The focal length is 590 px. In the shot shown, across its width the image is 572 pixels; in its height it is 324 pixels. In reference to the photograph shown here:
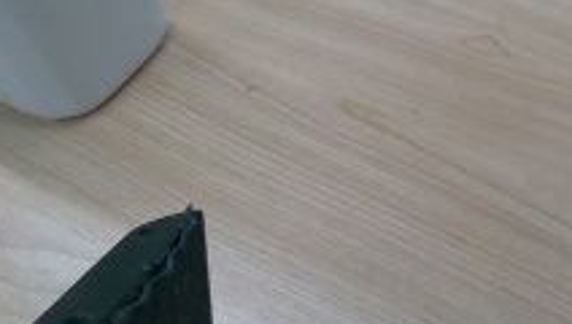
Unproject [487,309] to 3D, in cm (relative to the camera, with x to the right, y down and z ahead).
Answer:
(6.4, 4.6, 17.6)

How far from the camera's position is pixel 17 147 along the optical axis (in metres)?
0.231

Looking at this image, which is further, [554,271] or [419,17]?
[419,17]

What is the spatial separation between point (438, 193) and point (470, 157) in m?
0.020

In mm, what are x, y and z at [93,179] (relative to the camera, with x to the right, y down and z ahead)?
(-67, 7, 220)

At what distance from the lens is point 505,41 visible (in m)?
0.243

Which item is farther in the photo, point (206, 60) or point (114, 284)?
point (206, 60)

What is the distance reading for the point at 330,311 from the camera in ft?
0.595

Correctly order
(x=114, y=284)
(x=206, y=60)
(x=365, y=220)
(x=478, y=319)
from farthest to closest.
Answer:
(x=206, y=60) > (x=365, y=220) > (x=478, y=319) > (x=114, y=284)

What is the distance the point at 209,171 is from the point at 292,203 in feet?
0.110

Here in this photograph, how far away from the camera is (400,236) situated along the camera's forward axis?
19.5cm

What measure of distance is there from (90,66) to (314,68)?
3.27 inches

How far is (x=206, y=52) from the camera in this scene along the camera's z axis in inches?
9.96

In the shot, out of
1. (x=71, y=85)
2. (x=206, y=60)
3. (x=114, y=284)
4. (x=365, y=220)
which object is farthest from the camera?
(x=206, y=60)

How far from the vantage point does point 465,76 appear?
0.234 meters

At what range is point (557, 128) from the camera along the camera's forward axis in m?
0.215

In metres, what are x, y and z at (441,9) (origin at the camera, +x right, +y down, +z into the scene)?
(0.069, -0.067, 0.258)

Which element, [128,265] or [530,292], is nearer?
[128,265]

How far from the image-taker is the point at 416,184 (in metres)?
0.206

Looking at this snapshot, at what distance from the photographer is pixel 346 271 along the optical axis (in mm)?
189

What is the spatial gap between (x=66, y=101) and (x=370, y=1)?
0.434ft

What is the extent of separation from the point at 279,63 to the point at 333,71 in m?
0.023

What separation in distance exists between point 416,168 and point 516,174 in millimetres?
37
